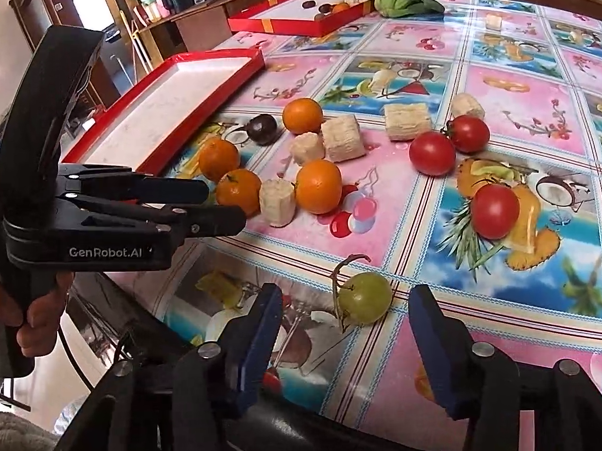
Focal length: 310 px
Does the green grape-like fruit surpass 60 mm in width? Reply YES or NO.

NO

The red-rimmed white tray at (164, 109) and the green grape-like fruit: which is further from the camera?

the red-rimmed white tray

